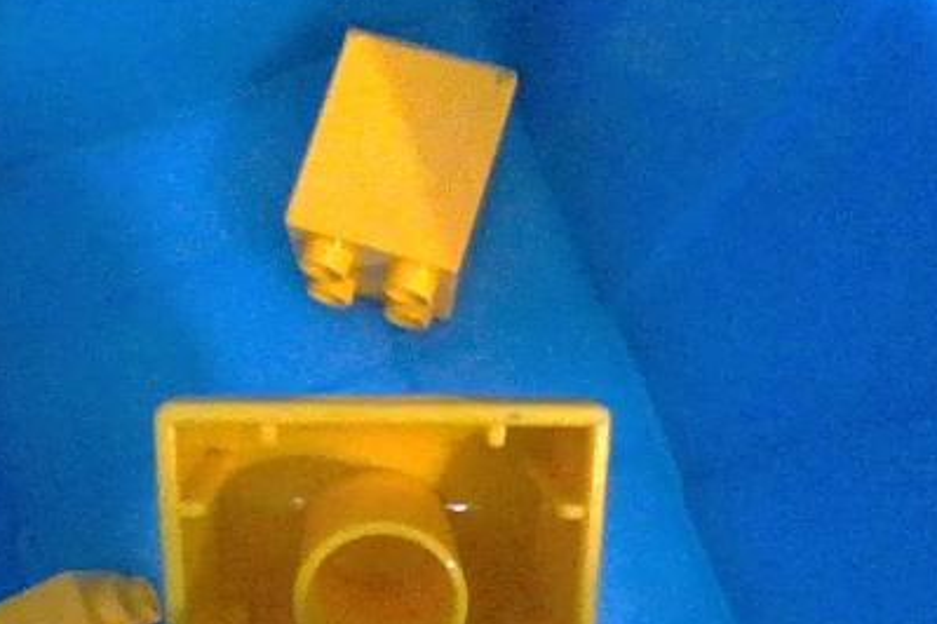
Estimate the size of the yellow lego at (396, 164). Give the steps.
Real size ≈ 4.6 cm
Endpoints: (360, 294), (429, 51)
Size in pixels = √((429 - 360)² + (294 - 51)²) = 253 px
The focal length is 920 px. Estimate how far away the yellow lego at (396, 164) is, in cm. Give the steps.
Distance = focal length × real size / size in pixels = 920 × 4.6 / 253 = 16.7 cm
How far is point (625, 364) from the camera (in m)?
0.181
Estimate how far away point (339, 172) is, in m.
0.160
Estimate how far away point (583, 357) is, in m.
0.182
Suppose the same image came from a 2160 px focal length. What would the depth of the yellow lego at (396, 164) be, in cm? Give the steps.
Distance = focal length × real size / size in pixels = 2160 × 4.6 / 253 = 39.3 cm
